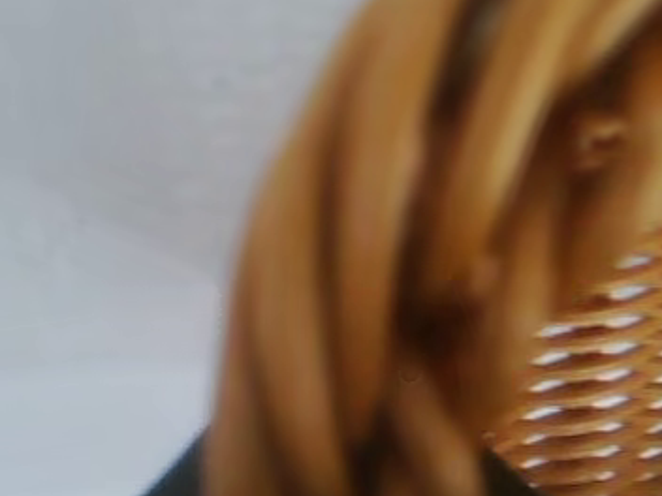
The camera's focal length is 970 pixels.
i need the depth for the spot at (232, 179)
In millimetres, please. Use a full sentence.
The depth of the spot at (232, 179) is 155 mm.
Which is the more faraway one, the spot at (6, 117) or the spot at (572, 451)? Use a full sentence.
Of the spot at (6, 117) and the spot at (572, 451), the one farther from the camera is the spot at (572, 451).
Checking: how far is the spot at (600, 386) from the spot at (87, 233) in millimetres? Use a full sentence.
The estimated distance from the spot at (87, 233) to the spot at (600, 386) is 87 mm.
Taking 300 mm as the threshold, is the spot at (104, 156) beyond it from the camera? Return a boolean.
False
Is the spot at (600, 386) less than 200 mm out from the lens? Return a boolean.
True
Are the camera and the spot at (608, 350) separated by more than 300 mm? Return a boolean.
False
